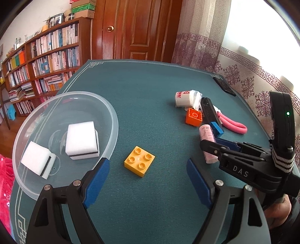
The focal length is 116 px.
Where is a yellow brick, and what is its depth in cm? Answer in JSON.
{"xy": [139, 161], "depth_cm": 15.0}
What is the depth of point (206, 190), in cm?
6.6
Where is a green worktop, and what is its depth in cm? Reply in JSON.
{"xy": [150, 89], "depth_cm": 31.1}
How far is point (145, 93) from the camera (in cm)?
29.5
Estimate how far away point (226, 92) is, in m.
0.404
